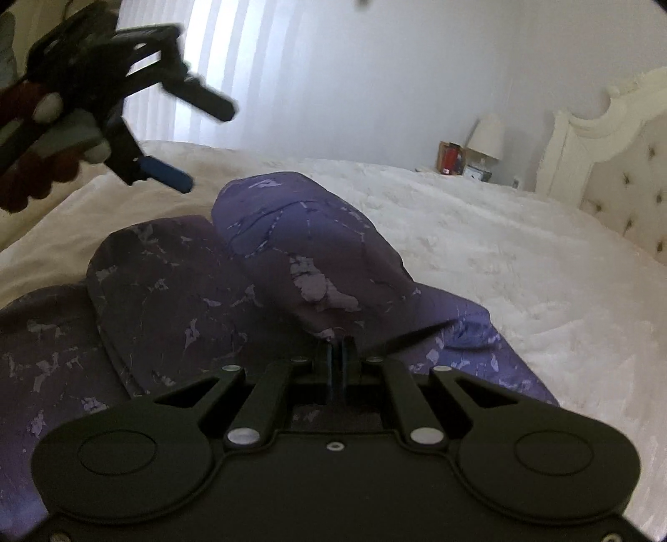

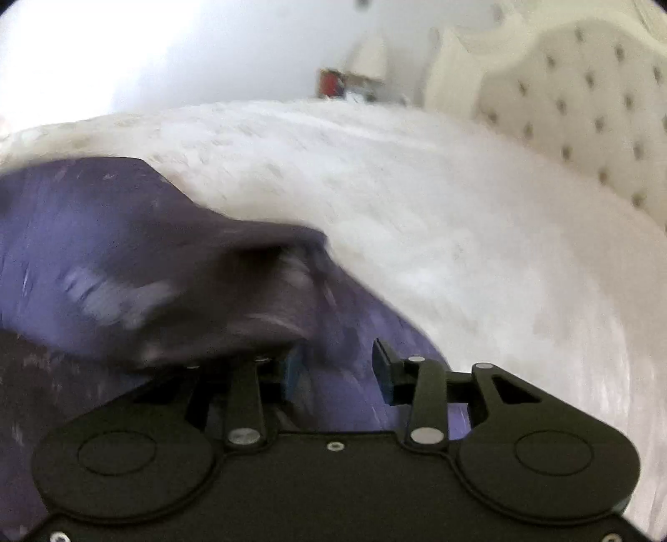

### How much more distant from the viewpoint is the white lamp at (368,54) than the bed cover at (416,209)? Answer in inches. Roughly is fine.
approx. 32 inches

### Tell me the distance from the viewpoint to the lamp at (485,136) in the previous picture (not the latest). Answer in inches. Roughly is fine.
approx. 51 inches

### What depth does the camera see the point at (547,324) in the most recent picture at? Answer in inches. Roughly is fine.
approx. 10 inches

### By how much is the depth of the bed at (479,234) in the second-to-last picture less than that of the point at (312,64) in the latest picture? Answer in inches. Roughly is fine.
29 inches

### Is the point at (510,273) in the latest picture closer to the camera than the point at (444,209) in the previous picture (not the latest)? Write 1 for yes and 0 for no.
1

